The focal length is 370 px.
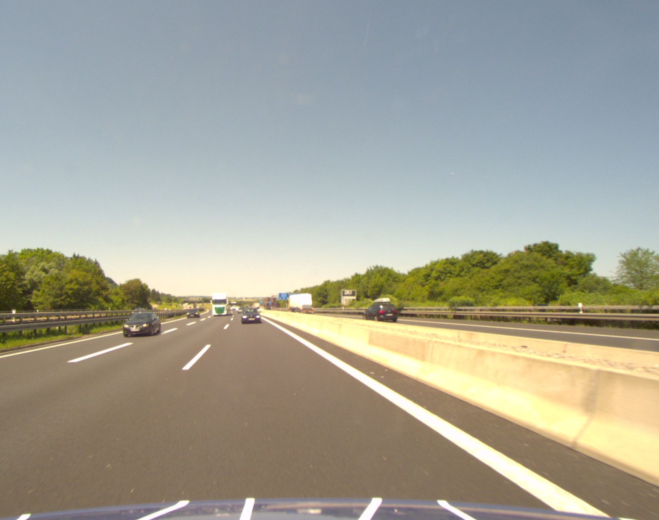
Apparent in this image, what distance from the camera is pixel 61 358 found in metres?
11.5

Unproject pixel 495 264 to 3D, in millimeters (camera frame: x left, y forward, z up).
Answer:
(-31921, 85398, -1679)

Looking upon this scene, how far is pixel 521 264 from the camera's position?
2830 inches

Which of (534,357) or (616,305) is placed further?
(616,305)

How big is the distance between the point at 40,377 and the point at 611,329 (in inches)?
988

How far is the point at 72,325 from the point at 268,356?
650 inches

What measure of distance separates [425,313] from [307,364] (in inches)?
1337

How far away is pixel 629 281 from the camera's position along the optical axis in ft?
230

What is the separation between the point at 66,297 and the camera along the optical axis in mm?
59501

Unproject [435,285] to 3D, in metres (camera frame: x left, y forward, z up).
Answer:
(-20.24, 83.04, -5.89)

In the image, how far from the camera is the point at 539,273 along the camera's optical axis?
69936mm

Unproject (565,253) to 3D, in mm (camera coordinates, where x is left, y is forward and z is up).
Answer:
(-38098, 73890, 230)

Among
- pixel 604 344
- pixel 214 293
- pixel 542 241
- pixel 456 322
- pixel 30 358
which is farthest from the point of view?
pixel 542 241

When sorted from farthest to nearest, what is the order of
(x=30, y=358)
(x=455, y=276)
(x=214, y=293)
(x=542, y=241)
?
(x=455, y=276) → (x=542, y=241) → (x=214, y=293) → (x=30, y=358)

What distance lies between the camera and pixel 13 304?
139 feet

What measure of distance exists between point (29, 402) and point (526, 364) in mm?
8847

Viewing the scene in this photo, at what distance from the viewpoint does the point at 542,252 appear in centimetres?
7421

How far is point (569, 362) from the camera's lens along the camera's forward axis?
759 cm

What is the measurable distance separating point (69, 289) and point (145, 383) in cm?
6848

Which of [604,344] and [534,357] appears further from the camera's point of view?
[604,344]

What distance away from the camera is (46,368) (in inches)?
370

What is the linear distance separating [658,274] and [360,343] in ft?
239

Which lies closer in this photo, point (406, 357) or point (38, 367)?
point (406, 357)
